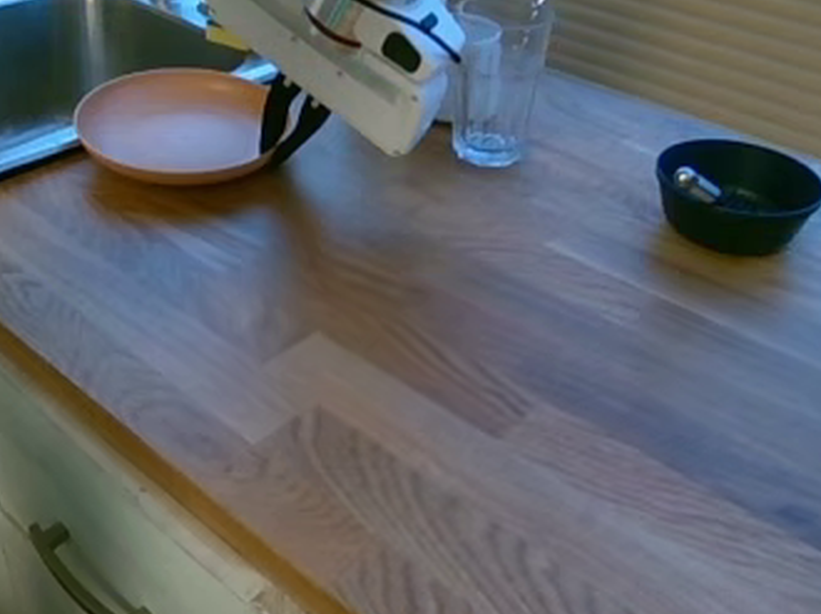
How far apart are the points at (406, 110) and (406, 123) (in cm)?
1.0
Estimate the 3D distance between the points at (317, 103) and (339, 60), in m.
0.05
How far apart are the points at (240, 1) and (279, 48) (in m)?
0.05
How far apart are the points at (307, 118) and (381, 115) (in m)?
0.07
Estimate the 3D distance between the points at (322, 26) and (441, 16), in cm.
8.8
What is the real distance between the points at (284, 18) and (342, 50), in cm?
5.2
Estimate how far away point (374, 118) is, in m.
0.75
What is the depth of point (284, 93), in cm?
79.1
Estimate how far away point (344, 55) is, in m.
0.74
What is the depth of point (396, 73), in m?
0.71
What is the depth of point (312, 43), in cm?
74.6
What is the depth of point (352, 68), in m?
0.74
